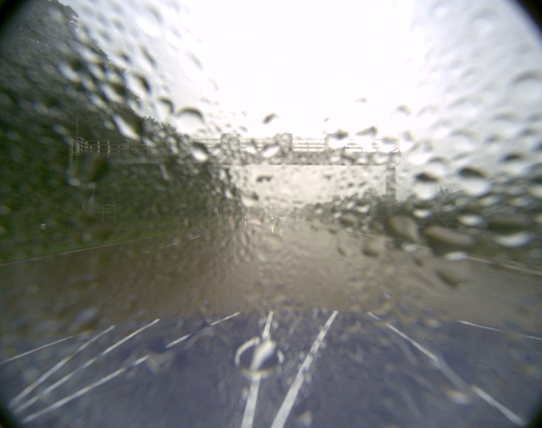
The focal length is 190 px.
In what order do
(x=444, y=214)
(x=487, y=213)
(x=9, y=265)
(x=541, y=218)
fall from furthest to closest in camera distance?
(x=444, y=214)
(x=487, y=213)
(x=541, y=218)
(x=9, y=265)

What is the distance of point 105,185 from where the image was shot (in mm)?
20269

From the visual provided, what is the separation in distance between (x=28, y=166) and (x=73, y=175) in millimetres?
3984

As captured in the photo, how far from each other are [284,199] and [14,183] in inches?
737

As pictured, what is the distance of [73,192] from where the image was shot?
51.3 feet

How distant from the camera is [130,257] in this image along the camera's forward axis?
26.4 ft

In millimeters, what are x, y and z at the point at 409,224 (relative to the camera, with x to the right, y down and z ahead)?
(8813, 543, 12220)

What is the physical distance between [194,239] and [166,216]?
16.7m

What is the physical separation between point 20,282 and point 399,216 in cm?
1854

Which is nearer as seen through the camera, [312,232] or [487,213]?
[312,232]

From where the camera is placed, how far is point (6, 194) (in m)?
10.2

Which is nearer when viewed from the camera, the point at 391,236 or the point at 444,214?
the point at 391,236

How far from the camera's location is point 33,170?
521 inches

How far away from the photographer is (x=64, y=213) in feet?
43.9

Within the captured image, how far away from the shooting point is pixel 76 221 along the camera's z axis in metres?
13.1

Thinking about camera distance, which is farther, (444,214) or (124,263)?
(444,214)

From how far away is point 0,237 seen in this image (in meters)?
9.73

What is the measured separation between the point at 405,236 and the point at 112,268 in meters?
13.6

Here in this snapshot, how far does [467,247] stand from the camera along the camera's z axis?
7238 millimetres

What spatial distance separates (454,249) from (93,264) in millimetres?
13838

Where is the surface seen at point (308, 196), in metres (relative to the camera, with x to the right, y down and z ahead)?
(0.59, -0.32, 3.09)

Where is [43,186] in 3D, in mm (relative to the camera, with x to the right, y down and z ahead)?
(-16392, -2142, 13646)

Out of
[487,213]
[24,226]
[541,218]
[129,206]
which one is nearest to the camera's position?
[24,226]
